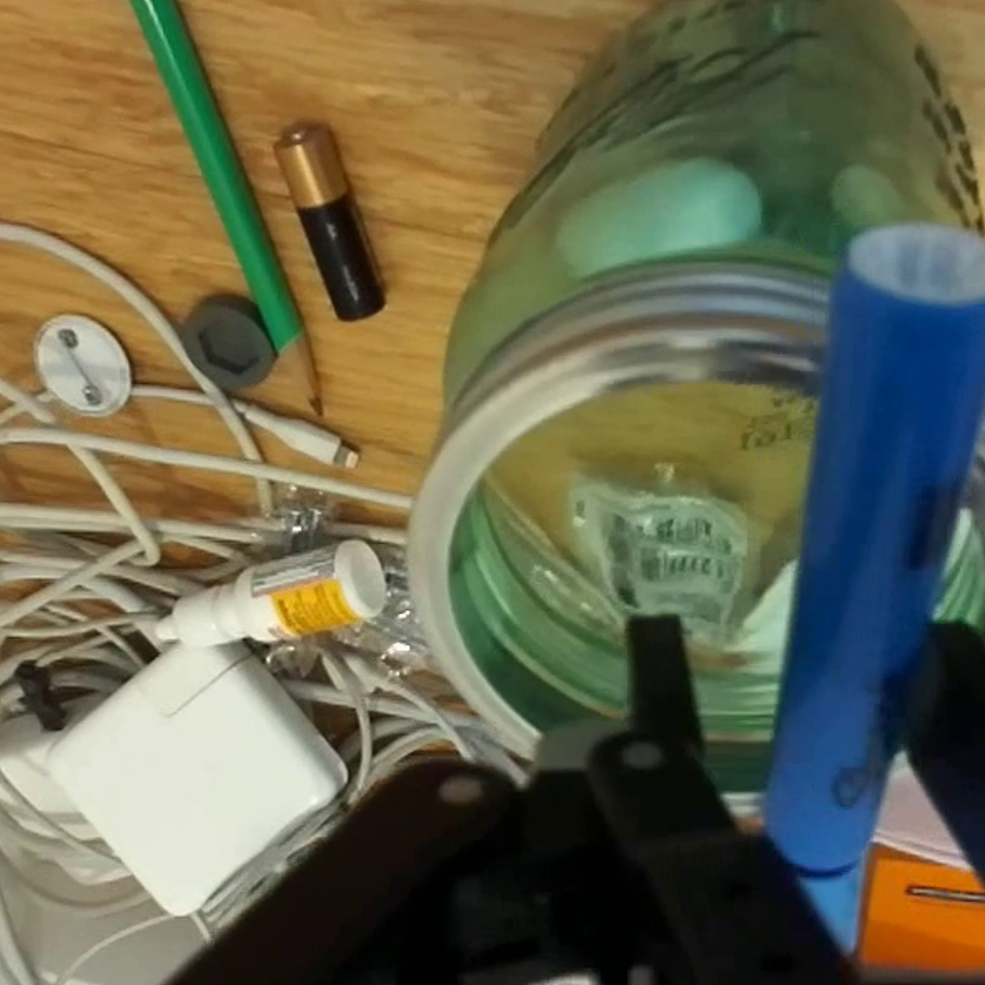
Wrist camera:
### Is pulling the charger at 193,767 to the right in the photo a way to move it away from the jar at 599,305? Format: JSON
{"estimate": "no"}

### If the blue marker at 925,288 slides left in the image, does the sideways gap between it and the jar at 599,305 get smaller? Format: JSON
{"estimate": "yes"}

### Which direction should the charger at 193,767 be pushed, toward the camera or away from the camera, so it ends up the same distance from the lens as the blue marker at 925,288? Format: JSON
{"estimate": "toward the camera"}

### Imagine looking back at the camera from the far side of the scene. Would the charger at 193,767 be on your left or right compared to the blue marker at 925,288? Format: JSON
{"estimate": "right"}

